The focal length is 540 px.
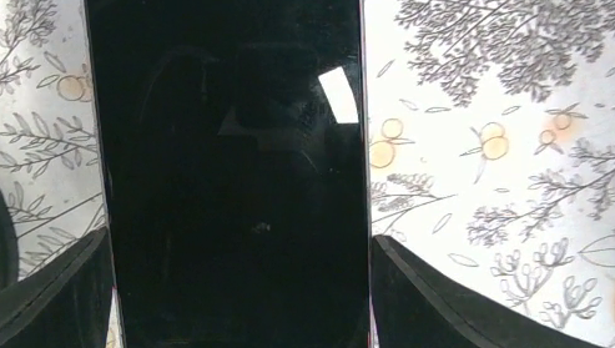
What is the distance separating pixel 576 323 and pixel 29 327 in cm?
22.9

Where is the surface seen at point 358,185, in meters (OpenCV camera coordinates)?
(0.013, 0.003, 0.140)

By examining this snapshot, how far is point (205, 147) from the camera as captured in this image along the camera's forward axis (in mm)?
135

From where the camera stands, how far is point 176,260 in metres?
0.14

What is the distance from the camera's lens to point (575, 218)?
23.5cm

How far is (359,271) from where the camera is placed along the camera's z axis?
0.14 metres

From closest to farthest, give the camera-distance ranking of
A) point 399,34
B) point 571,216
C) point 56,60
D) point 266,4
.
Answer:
point 266,4 → point 56,60 → point 399,34 → point 571,216

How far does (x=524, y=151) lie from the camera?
226mm

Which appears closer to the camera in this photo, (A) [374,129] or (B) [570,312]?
(A) [374,129]

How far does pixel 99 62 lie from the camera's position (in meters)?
0.13

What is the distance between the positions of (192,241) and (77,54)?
0.313 ft

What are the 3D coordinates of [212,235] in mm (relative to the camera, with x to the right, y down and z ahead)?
(-25, 16, 138)

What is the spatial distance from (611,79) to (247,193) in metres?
0.17

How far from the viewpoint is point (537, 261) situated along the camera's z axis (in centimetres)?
23.4

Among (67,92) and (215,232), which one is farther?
(67,92)

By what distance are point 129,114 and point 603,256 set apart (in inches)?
8.15

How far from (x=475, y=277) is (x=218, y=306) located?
128mm

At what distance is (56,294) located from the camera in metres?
0.10

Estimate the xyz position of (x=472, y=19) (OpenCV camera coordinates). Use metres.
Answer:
(0.063, -0.060, 0.215)

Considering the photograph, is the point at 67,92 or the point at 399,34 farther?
the point at 399,34

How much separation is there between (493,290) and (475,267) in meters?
0.01

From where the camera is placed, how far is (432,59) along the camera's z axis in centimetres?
21.4

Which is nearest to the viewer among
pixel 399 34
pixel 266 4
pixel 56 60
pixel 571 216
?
pixel 266 4
